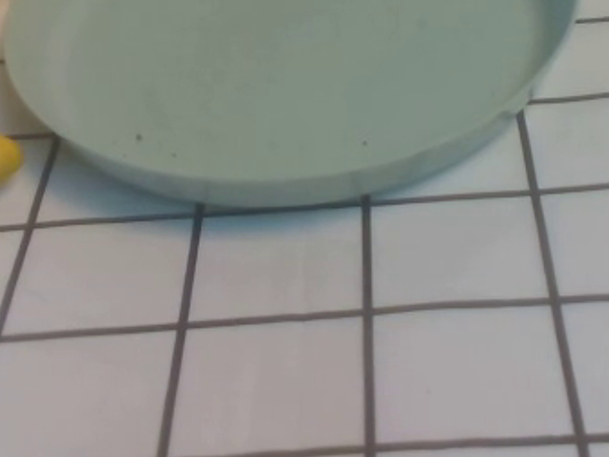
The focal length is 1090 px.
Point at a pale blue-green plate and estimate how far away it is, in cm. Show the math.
Pixel: (289, 28)
Opposite edges: (8, 29), (568, 29)
Size in pixels = 568 - 8 = 560 px
Real size ≈ 18.0 cm
Depth = focal length * real size / size in pixels = 1090 * 18.0 / 560 = 35.0 cm
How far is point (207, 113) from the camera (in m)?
0.338
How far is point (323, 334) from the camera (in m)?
0.277
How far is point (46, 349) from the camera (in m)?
0.275
